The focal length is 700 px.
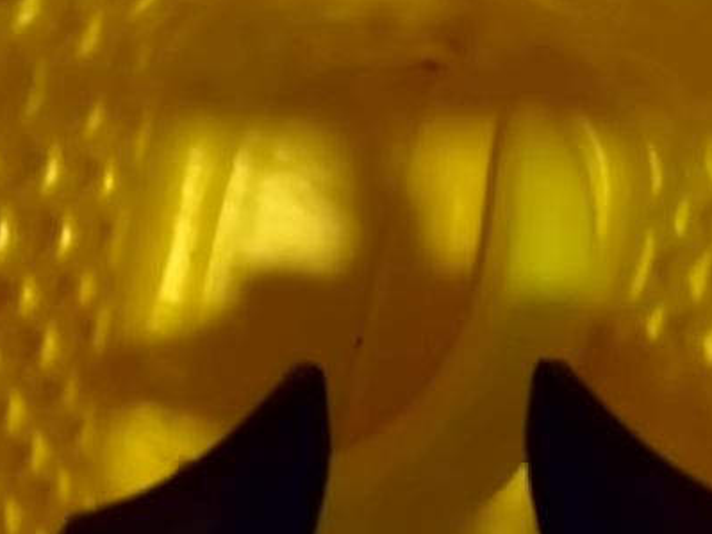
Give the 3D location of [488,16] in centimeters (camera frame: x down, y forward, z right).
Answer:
(-6.6, 17.2, 3.4)

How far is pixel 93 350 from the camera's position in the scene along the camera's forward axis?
0.176m

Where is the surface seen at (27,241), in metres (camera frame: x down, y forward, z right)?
(-0.005, 0.139, -0.072)

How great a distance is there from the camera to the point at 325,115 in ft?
0.618

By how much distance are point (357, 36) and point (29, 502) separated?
0.151 metres

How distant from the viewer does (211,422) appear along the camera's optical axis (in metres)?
0.196

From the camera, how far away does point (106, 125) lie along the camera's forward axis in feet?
0.510

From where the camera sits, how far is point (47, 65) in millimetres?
127

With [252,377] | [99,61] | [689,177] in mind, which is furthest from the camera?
[252,377]

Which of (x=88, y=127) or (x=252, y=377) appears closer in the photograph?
(x=88, y=127)

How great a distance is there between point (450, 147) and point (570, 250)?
0.045 meters

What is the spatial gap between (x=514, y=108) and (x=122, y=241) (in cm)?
11.2

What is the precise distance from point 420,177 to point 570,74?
1.97 inches

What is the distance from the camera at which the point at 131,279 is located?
0.602 ft

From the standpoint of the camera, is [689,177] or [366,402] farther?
[366,402]

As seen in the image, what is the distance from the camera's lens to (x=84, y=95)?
0.471 ft

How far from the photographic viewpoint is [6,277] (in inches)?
5.30

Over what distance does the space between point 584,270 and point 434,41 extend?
0.077 meters

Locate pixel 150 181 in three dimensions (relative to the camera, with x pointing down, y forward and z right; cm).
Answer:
(-2.3, 18.0, -5.5)

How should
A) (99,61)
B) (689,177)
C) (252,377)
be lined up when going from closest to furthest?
(99,61)
(689,177)
(252,377)

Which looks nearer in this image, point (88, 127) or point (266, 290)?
point (88, 127)

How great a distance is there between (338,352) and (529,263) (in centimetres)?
5.9

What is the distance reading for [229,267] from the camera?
19.2cm
